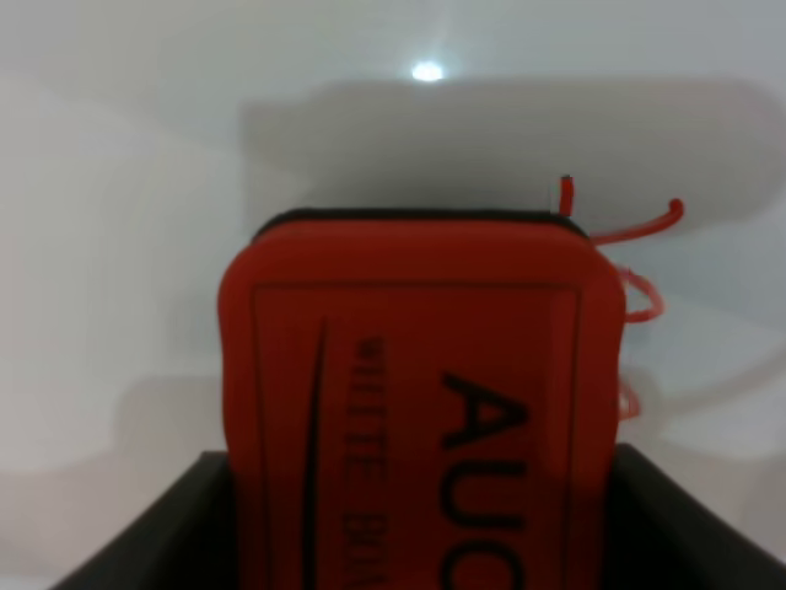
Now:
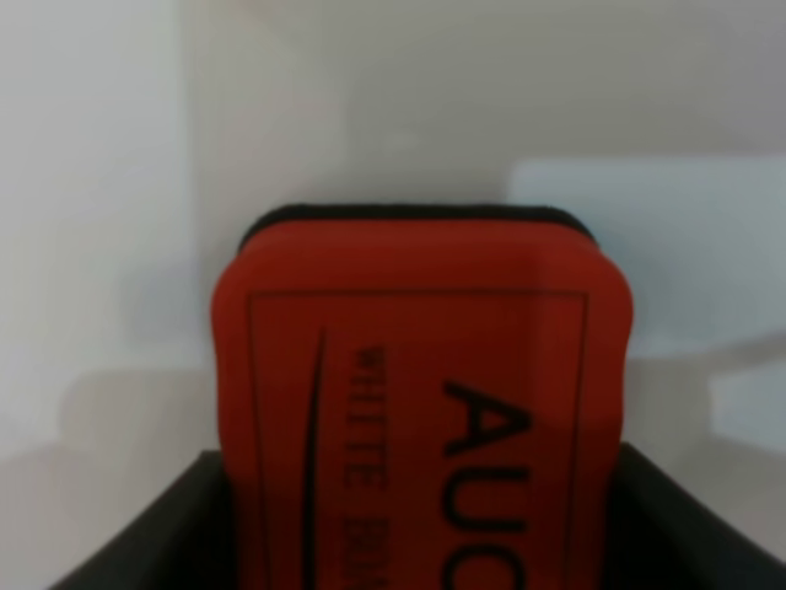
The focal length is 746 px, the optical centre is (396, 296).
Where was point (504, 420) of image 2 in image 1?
moved
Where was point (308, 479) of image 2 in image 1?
moved
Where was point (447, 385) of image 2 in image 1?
moved
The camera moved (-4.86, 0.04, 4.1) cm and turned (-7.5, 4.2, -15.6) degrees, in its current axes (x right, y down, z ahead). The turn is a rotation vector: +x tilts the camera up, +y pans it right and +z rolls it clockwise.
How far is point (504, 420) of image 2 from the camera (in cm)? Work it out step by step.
In image 1: it moved, so can't triangulate
Estimated depth ≈ 11.3 cm
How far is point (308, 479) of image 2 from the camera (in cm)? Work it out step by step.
In image 1: it moved, so can't triangulate
Estimated depth ≈ 11.6 cm
